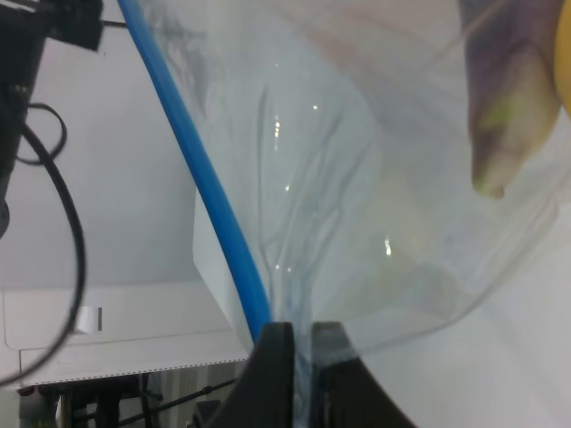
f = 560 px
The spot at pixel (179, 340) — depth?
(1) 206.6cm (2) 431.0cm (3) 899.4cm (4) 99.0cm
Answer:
4
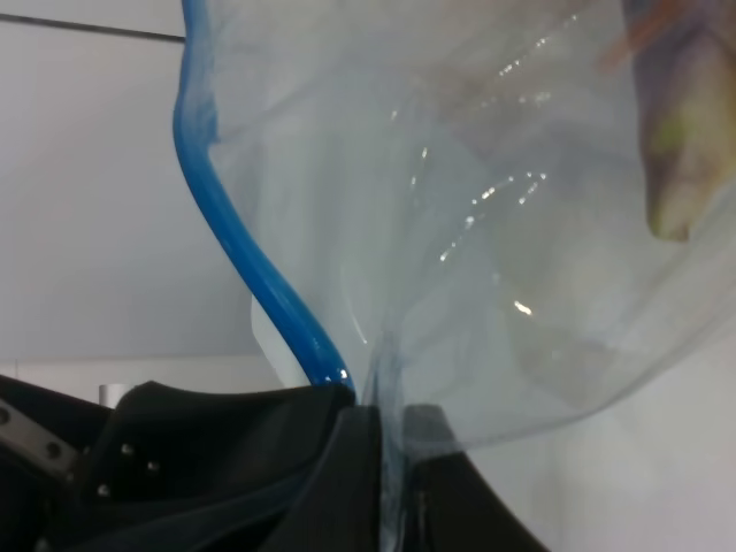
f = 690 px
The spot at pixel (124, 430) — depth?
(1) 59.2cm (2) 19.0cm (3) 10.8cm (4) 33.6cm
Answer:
3
